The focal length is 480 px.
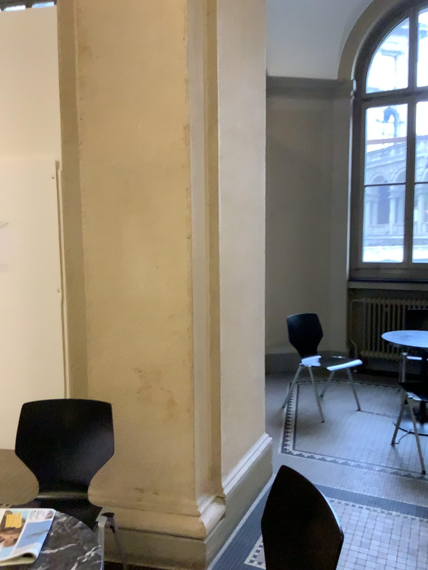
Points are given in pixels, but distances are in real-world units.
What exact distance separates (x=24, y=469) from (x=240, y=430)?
156cm

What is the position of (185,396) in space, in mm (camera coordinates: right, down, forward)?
(-141, 535, 2258)

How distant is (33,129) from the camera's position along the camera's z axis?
10.8 ft

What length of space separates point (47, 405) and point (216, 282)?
97 centimetres

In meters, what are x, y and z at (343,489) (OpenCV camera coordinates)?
(0.77, 1.25, 2.88)

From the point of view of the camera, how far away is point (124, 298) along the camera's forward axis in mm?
2277

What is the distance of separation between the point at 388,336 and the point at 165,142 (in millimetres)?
2433

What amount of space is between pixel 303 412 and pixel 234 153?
97.8 inches

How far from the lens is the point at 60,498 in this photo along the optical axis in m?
2.03

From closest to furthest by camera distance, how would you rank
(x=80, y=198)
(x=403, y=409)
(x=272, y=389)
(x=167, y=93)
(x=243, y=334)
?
(x=167, y=93)
(x=80, y=198)
(x=243, y=334)
(x=403, y=409)
(x=272, y=389)

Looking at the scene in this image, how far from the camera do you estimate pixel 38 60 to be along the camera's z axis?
3.25m

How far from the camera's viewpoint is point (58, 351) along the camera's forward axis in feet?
11.1

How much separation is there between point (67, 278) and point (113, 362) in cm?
51

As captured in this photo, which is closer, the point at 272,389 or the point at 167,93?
the point at 167,93

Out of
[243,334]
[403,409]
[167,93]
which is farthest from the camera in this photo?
[403,409]

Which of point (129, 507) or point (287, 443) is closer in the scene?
point (129, 507)

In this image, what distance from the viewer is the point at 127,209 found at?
87.8 inches

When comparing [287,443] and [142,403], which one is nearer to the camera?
[142,403]

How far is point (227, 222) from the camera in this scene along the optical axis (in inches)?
95.8

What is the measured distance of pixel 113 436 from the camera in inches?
92.5

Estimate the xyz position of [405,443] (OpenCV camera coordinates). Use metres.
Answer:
(1.39, 1.16, 3.47)

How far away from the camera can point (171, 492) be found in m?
2.31

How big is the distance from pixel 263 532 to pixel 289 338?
120 inches
